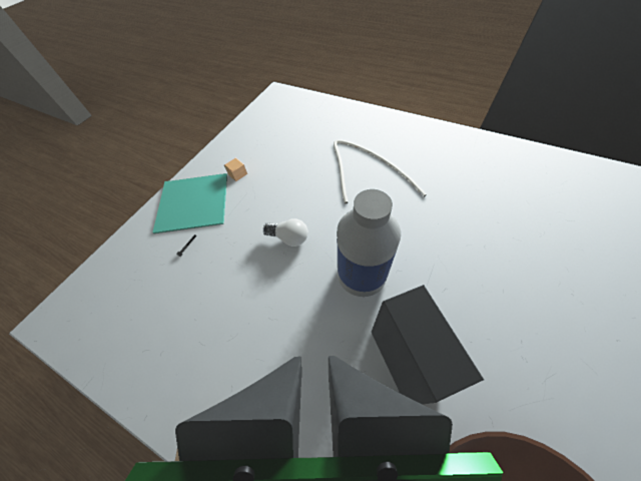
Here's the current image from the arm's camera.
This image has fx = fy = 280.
1. What distance is the cube at (235, 169) from the camera at, in m?
0.40 metres
2. From this vantage point, how far off is the bolt at (185, 247), in m?
0.35 metres
3. Can you tell me which is farther away, the box at (422, 348) or the point at (595, 397)?
The point at (595, 397)
4. Depth-wise, the bulb at (287, 231) or the tile at (191, 203): which comes first?
The bulb
5. Range to the bottle at (367, 244), in m?
0.23 metres
